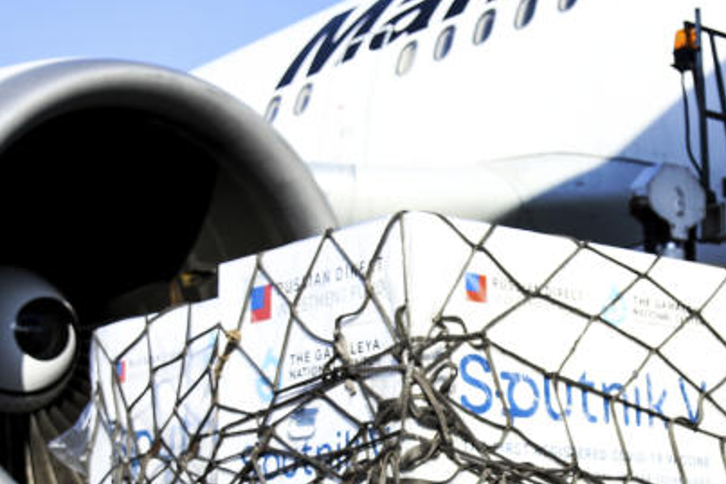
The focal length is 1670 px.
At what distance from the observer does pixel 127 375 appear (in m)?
5.05

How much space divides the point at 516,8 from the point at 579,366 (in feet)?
19.5

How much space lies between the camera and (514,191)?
8.42m

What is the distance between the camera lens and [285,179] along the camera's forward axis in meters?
6.34

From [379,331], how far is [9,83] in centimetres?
228

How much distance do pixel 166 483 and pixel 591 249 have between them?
1.37m

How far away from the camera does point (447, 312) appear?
4046mm

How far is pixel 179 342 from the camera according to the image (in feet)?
15.8

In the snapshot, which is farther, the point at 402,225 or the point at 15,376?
the point at 15,376

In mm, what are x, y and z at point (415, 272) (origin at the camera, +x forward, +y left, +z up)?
(4002, -125, -73)

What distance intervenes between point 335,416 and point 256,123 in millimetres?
2390

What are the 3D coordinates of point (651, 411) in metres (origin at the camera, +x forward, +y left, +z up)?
(4.38, -0.76, -0.45)

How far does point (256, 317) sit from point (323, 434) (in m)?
0.46

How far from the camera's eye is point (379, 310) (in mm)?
4050

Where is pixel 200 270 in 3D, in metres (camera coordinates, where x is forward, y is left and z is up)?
(6.57, 0.62, -0.11)

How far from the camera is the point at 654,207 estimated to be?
6322 mm

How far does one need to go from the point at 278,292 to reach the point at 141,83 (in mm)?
1877

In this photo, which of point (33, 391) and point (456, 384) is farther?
point (33, 391)

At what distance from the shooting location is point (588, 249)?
14.3ft

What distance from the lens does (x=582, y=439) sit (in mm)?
4222

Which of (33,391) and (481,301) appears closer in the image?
(481,301)
